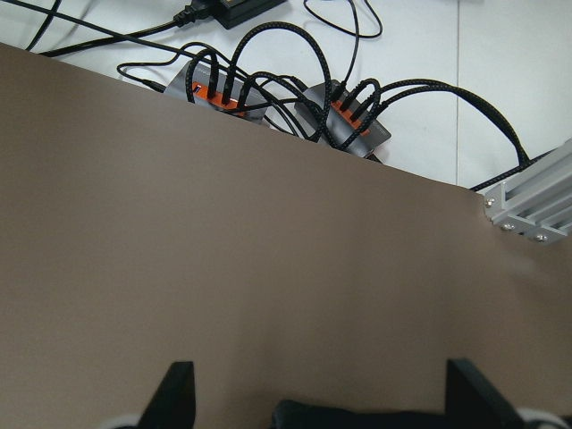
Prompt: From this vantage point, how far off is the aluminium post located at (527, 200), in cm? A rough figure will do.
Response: about 34 cm

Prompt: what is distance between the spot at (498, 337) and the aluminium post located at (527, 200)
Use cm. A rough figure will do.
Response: about 11 cm

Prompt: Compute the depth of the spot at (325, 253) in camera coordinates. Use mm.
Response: about 316 mm

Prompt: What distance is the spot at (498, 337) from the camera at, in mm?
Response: about 322 mm

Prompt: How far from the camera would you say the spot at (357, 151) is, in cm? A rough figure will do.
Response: about 44 cm

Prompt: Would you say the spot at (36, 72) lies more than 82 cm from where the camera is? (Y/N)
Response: N

